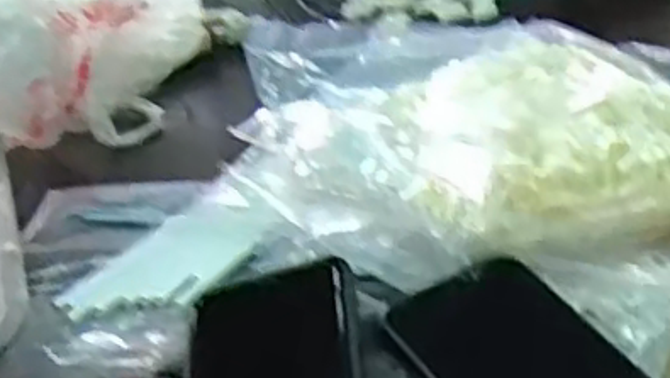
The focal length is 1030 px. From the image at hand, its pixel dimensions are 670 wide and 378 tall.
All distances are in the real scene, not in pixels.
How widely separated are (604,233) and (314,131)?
0.176 metres

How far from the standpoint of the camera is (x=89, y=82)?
0.735 meters

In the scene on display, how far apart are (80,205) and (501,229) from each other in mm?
285

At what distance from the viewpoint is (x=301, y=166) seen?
604 millimetres

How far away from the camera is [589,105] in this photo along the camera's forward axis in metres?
0.552

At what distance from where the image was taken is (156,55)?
76.4cm

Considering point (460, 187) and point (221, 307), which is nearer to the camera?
point (221, 307)

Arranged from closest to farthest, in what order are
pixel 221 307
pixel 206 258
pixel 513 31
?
pixel 221 307
pixel 206 258
pixel 513 31

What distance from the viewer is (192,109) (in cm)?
80.1

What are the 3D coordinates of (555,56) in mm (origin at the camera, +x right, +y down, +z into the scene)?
(136, -81, 635)

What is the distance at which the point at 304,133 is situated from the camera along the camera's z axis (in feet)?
1.967

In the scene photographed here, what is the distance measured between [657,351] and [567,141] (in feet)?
0.400

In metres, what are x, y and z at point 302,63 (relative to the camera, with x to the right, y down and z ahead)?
(-0.021, -0.081, 0.671)

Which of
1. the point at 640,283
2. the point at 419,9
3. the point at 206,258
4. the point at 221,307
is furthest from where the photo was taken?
the point at 419,9

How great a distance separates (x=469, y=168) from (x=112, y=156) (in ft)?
1.040

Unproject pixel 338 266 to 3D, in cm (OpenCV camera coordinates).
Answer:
(0.2, 3.5, 45.7)

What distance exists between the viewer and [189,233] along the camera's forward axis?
581 mm

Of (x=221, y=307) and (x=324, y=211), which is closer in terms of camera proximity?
(x=221, y=307)

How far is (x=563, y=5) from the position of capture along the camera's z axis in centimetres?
93.2

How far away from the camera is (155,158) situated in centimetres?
77.0

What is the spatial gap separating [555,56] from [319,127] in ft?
0.515

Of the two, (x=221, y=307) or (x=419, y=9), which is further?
(x=419, y=9)

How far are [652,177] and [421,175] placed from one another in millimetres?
118
